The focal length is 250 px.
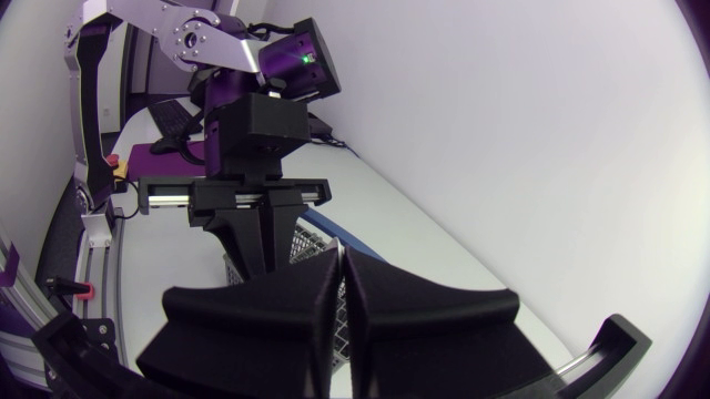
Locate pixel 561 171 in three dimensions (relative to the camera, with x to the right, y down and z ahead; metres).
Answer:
(0.572, -0.041, 0.480)

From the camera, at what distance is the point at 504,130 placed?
0.611 meters

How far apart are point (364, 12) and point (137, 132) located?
114.0 centimetres

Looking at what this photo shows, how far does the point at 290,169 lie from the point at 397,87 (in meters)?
0.515

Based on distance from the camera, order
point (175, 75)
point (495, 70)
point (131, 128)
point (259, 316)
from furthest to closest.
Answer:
point (175, 75) → point (131, 128) → point (495, 70) → point (259, 316)

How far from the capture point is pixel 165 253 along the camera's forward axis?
1.286 ft

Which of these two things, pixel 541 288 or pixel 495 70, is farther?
pixel 495 70

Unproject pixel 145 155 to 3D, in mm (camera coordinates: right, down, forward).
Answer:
(-641, -101, 624)

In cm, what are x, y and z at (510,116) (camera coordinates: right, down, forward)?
(47.5, -20.0, 58.8)

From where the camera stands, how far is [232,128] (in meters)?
0.142

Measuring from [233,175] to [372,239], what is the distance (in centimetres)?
52.3

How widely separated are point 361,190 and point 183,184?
0.734m

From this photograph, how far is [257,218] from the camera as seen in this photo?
0.162 metres

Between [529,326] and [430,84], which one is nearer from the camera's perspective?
[529,326]

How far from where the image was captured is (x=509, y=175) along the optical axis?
24.04 inches

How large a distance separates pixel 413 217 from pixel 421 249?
0.160 metres

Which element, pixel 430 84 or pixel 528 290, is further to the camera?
pixel 430 84

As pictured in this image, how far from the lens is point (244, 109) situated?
0.435 feet

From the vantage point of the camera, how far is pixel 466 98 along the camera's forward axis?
2.281ft

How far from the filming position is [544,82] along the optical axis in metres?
0.484

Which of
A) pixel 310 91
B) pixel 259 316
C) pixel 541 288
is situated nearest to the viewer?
pixel 259 316

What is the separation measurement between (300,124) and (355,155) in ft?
3.215

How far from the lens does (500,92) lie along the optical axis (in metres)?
0.600
